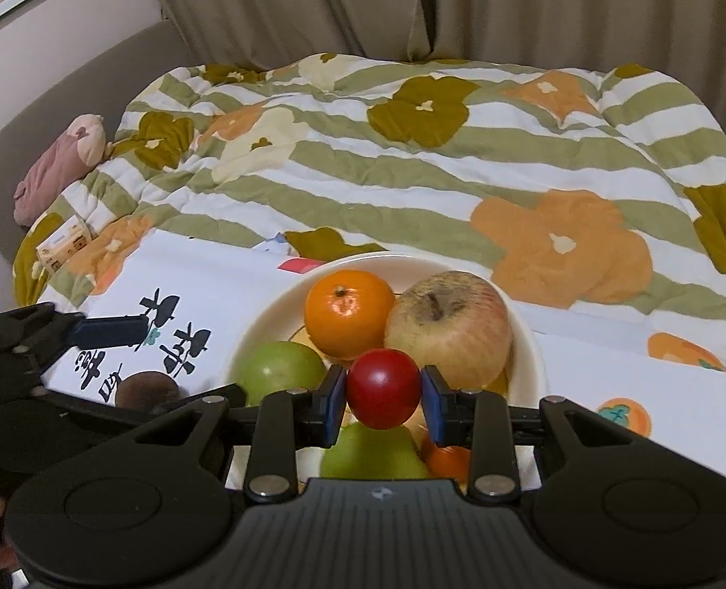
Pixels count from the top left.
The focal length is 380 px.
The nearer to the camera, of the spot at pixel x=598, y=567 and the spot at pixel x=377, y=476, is the spot at pixel x=598, y=567.
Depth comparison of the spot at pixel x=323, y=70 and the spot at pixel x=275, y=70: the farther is the spot at pixel x=275, y=70.
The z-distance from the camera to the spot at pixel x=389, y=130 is 78 centimetres.
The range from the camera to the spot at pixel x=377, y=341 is 23 centimetres.
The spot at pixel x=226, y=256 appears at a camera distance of 37 centimetres.
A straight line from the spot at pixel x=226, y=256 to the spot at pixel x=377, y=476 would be 28 centimetres long.
